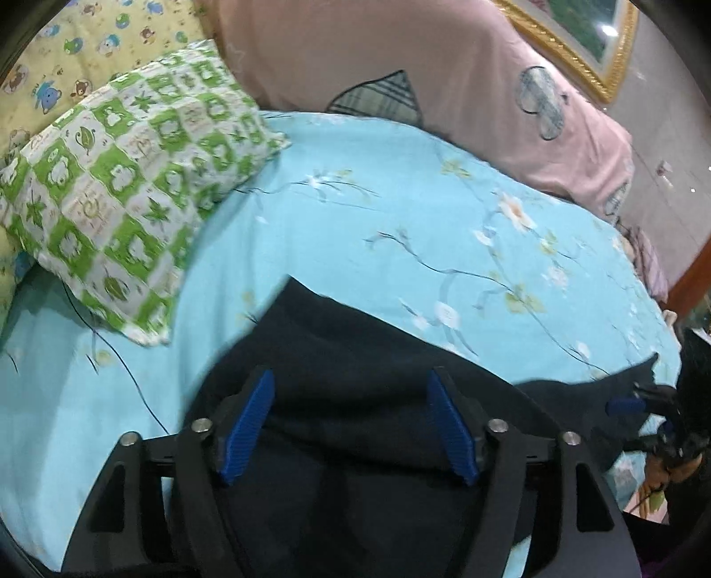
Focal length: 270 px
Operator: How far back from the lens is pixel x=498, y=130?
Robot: 42.4 centimeters
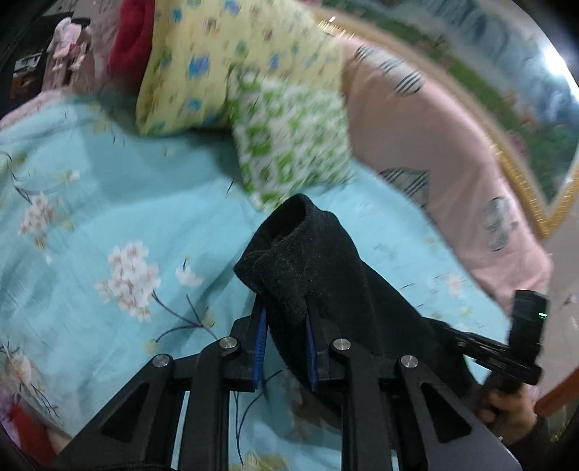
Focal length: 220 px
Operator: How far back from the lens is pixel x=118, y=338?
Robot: 11.9 centimeters
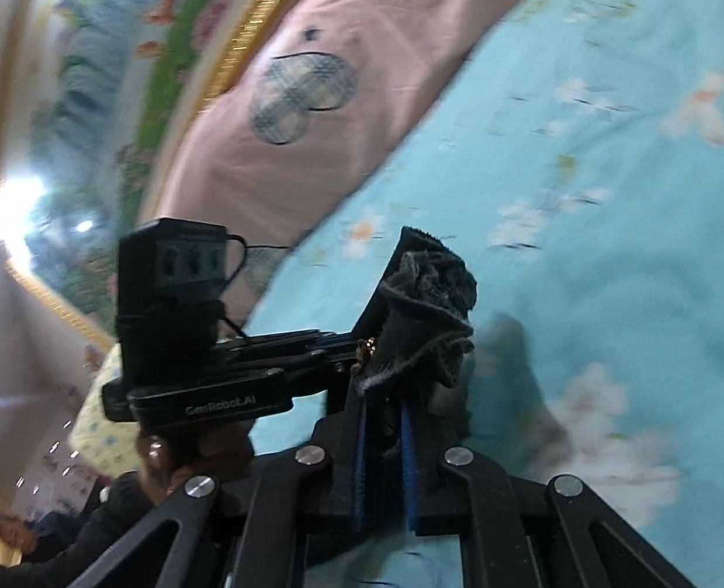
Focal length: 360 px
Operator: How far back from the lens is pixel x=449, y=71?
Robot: 51.1 centimeters
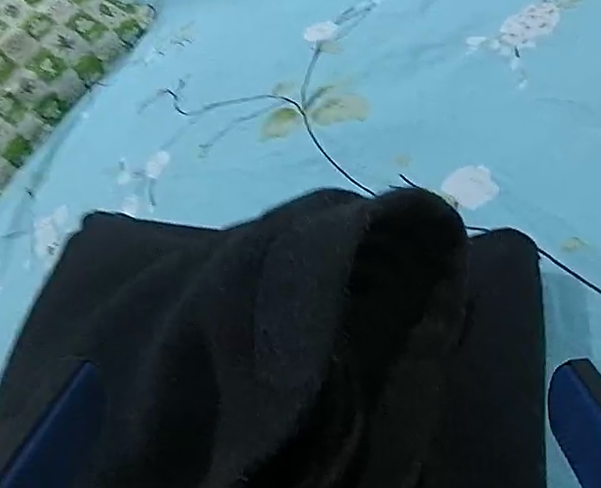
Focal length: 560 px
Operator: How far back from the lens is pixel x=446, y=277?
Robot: 15.6 centimeters
